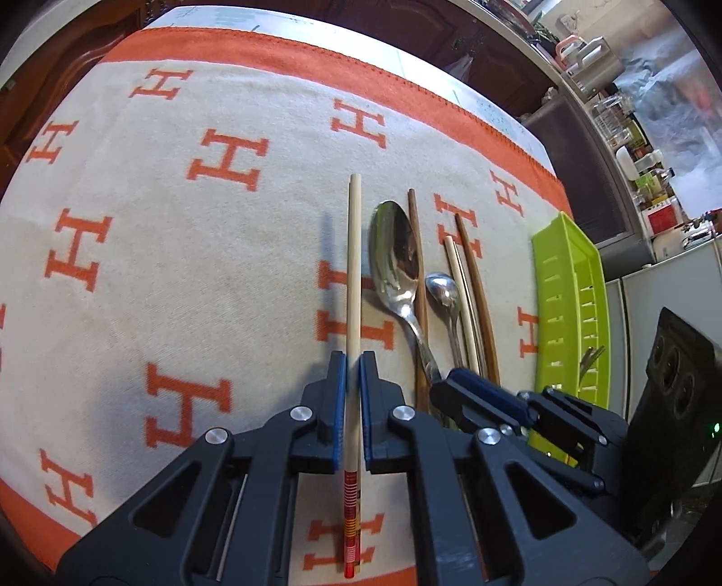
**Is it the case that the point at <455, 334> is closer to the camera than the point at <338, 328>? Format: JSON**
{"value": false}

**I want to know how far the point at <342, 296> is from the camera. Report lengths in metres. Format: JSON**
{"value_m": 0.154}

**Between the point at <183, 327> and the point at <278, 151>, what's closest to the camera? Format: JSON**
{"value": "point at <183, 327>"}

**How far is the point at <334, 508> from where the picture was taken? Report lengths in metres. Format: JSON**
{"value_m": 0.118}

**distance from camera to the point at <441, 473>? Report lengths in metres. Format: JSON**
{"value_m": 0.053}

